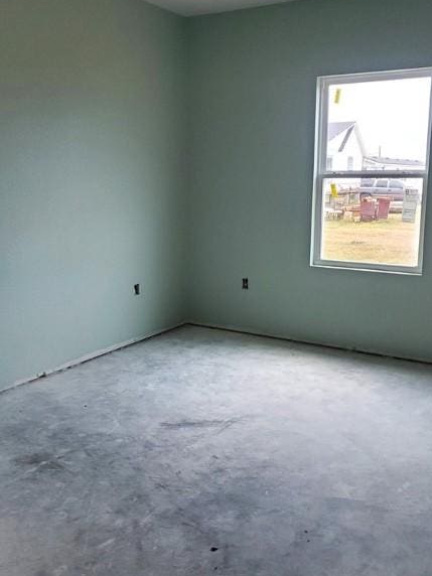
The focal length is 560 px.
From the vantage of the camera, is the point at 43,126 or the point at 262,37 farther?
the point at 262,37

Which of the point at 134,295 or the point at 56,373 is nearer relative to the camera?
the point at 56,373

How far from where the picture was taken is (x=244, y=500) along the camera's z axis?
2.47 metres

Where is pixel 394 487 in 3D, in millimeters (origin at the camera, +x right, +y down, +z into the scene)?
(824, 923, 2585)

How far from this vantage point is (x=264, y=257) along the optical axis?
5.00 meters

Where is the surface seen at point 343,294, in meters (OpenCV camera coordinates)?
(1.07, 0.05, 4.66)

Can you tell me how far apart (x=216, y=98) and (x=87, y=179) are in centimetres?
155

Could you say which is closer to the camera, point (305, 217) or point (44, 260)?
point (44, 260)

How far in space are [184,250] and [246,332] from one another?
39.1 inches

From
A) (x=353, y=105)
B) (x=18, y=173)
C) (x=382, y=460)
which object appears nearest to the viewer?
(x=382, y=460)

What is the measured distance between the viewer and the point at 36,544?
217 centimetres

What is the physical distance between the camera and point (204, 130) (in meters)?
5.12

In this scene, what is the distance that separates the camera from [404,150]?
4281 millimetres

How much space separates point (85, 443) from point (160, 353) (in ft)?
5.33

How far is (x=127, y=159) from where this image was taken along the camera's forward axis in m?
4.58

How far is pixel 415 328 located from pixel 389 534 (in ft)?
7.93

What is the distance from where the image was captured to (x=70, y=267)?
13.7ft

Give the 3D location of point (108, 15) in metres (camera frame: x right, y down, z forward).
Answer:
(-0.82, -2.08, 4.22)

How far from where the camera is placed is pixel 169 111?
4.99m

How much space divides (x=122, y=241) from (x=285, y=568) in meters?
3.12

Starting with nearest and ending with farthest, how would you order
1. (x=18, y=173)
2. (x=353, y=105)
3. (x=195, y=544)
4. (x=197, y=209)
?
1. (x=195, y=544)
2. (x=18, y=173)
3. (x=353, y=105)
4. (x=197, y=209)

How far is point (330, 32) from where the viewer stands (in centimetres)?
439

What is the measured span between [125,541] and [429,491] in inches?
54.2
